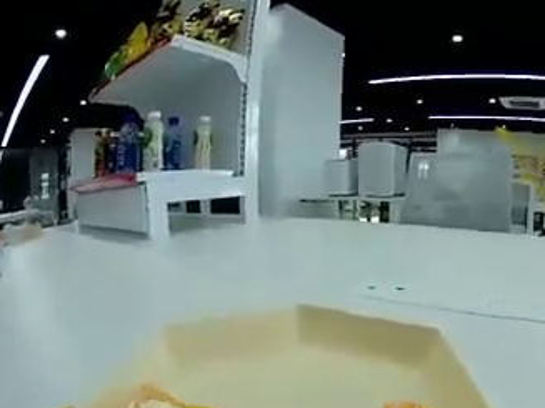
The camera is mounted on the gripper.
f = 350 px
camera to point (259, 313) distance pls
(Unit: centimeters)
~25.9 cm
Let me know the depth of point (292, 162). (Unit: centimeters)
~304.0 cm
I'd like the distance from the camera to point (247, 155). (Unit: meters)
~1.103 m
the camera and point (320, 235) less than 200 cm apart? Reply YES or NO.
YES
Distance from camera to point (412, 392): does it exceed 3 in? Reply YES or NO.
YES
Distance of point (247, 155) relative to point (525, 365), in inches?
~39.0 in
